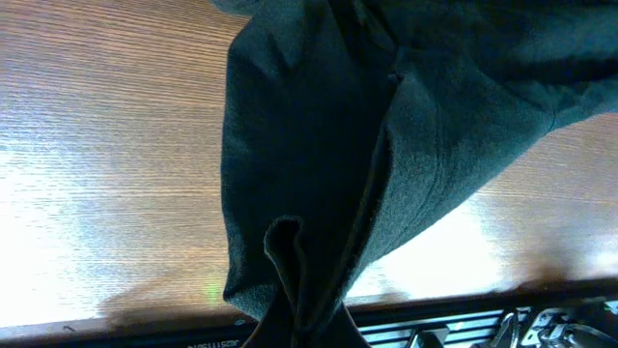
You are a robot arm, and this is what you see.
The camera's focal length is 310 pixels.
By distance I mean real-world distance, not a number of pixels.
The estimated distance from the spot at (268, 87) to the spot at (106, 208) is 5.8 inches.
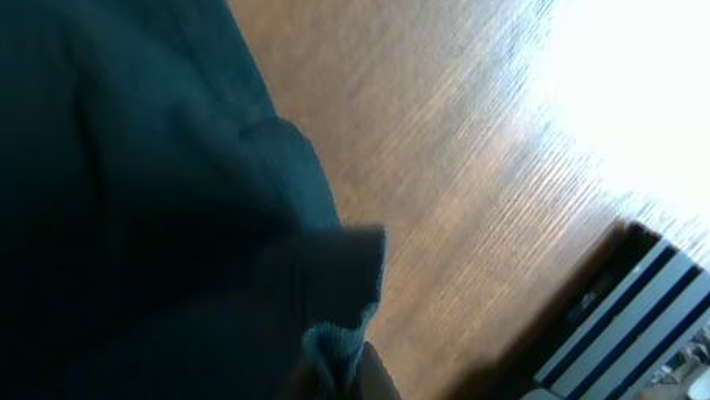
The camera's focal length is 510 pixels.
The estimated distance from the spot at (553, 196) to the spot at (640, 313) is 3.2 inches.
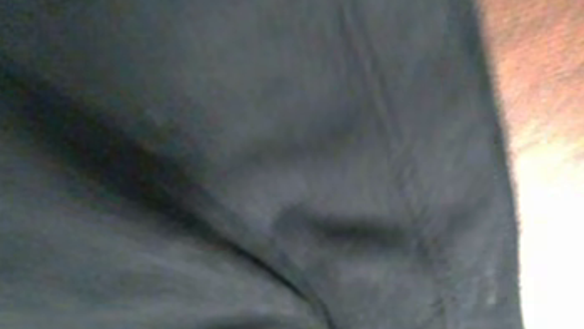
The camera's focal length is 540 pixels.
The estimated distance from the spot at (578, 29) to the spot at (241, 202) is 3.8 inches.
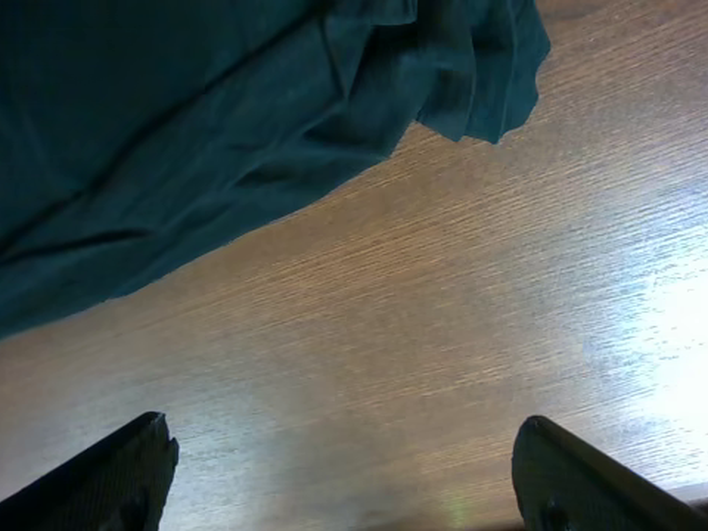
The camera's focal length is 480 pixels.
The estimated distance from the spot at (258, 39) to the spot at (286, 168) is 2.8 inches.
